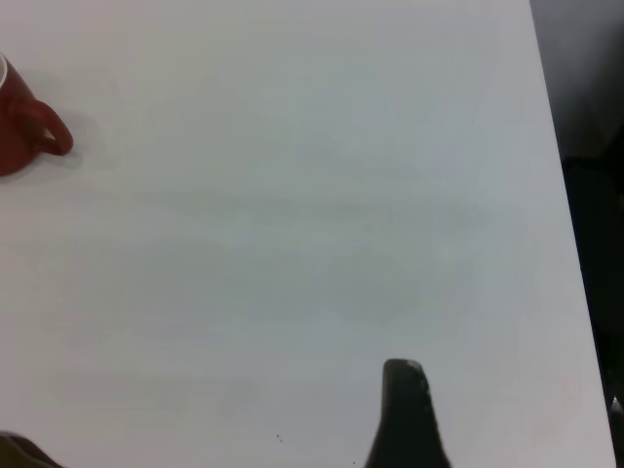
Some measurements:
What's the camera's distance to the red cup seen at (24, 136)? 523 mm
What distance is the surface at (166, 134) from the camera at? 581 mm
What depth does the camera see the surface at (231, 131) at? 586 mm
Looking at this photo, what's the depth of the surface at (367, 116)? 601 mm
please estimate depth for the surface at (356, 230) 537 mm
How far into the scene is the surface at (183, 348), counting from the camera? 478 mm
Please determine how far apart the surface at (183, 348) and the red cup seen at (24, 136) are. 235 mm
